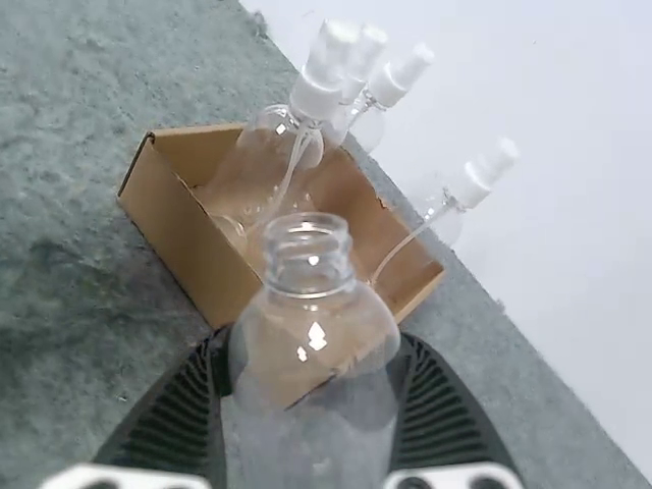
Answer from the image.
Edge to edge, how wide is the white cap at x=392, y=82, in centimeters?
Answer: 1.9 cm
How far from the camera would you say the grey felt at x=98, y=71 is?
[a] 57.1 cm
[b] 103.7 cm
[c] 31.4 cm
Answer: c
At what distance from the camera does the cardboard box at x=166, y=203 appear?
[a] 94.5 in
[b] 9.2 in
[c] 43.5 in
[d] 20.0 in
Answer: b
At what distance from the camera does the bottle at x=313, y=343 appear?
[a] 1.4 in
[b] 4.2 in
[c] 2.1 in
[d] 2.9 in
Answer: b
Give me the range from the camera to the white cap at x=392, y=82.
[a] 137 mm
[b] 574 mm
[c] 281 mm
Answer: c
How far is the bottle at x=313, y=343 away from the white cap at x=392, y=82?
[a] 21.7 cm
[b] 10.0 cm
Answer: a
